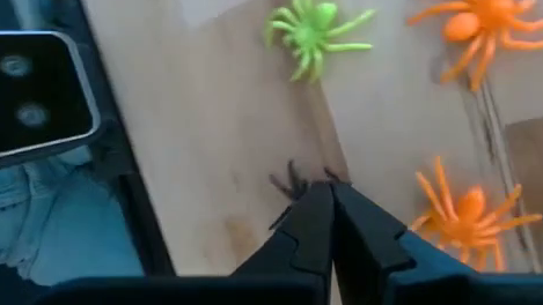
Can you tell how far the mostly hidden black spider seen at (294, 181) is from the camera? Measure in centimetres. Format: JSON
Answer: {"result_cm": 12.3}
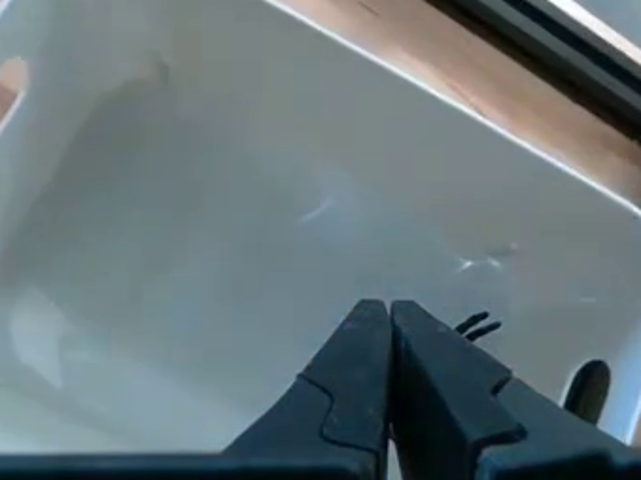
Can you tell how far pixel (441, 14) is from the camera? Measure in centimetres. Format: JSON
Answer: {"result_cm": 26.4}
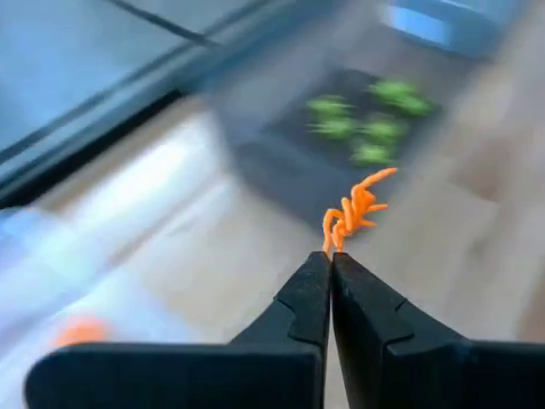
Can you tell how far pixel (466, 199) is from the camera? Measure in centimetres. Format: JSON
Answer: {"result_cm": 27.0}
